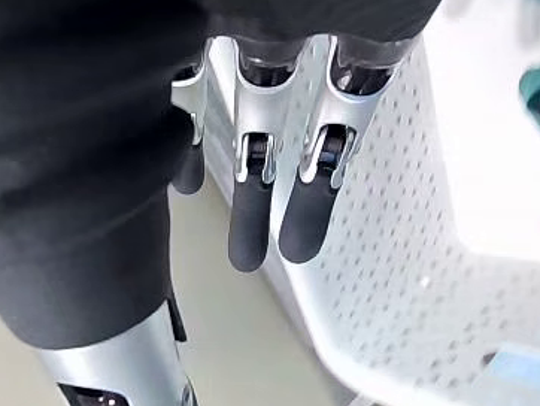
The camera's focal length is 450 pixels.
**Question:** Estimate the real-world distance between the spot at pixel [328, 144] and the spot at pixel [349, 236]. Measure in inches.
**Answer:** 5.6 inches

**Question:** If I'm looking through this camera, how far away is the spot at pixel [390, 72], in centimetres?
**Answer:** 12.4 centimetres

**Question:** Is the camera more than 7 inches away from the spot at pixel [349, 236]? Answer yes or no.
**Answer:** yes

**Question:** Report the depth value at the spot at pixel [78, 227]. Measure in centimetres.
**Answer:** 5.3 centimetres

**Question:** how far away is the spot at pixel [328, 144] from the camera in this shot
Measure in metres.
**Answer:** 0.138 metres

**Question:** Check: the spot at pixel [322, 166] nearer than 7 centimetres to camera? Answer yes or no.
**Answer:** no

